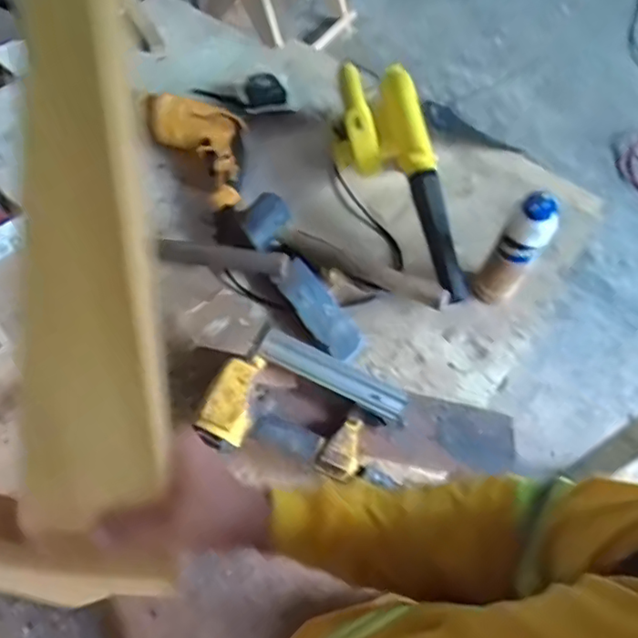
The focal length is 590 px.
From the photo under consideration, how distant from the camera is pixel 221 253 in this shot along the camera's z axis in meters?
0.863

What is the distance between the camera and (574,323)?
178.1cm

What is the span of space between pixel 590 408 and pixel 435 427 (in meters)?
1.083

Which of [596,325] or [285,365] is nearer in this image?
[285,365]

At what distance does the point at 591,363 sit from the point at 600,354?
5.2 cm

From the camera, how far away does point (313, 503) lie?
0.435 metres

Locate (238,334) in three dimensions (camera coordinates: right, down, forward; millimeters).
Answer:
(-114, 21, 835)

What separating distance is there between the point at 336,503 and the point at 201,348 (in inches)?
16.21

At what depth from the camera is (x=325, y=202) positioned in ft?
3.225

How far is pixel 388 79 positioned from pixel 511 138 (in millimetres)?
1707

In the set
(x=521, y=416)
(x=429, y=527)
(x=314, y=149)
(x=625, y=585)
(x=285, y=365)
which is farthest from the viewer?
(x=521, y=416)

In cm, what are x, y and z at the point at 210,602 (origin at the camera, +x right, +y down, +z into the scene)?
(-12.0, 31.5, 65.8)

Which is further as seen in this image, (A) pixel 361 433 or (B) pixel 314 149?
(B) pixel 314 149

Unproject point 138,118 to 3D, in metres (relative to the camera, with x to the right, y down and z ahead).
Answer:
(-0.293, -0.324, 0.959)

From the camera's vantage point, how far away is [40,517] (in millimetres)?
406

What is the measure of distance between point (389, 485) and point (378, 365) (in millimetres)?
175

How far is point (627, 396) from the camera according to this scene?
168.1cm

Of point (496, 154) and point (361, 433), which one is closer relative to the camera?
point (361, 433)

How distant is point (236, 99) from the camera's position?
106.6 centimetres

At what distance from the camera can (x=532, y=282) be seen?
34.81 inches

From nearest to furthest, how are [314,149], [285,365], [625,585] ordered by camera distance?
[625,585] < [285,365] < [314,149]

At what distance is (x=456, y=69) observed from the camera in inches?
86.09

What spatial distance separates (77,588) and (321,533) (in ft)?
0.821
